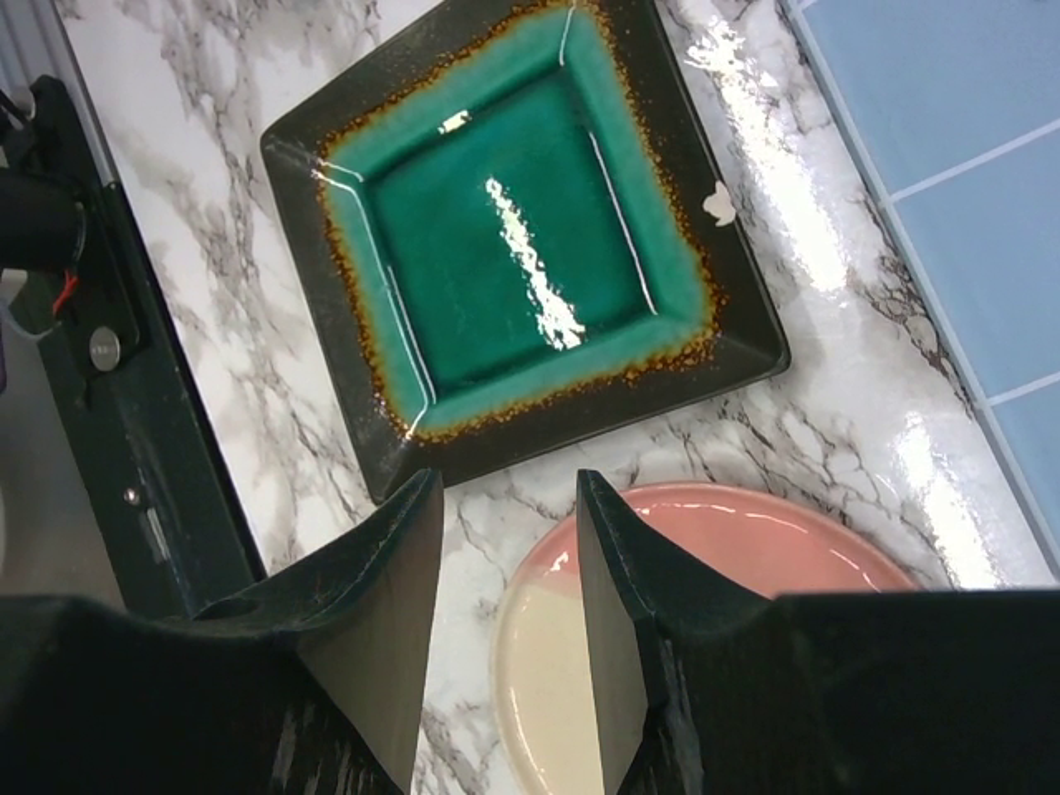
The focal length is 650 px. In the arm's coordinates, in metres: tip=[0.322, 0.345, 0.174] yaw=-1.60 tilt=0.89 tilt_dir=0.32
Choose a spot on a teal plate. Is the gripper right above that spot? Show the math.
Teal plate: at (524, 285)
Spot straight below the gripper: (656, 427)
Gap right in the image ≈ -0.059 m
Gap up in the image ≈ 0.065 m
Image right, in the arm's axes = (cos(yaw), sin(yaw)) = (cos(-1.60), sin(-1.60)) = (-0.029, -1.000)
Image up, in the arm's axes = (-sin(yaw), cos(yaw)) = (1.000, -0.029)
Move = gap right × image right + gap up × image up = -0.059 × (-0.029, -1.000) + 0.065 × (1.000, -0.029) = (0.067, 0.057) m
Target = tip + move = (0.322, 0.345) + (0.067, 0.057) = (0.389, 0.402) m
Length of the move = √(0.067² + 0.057²) = 0.088 m
Lined up (within 0.02 m)? 0.088 ≥ 0.02, so no
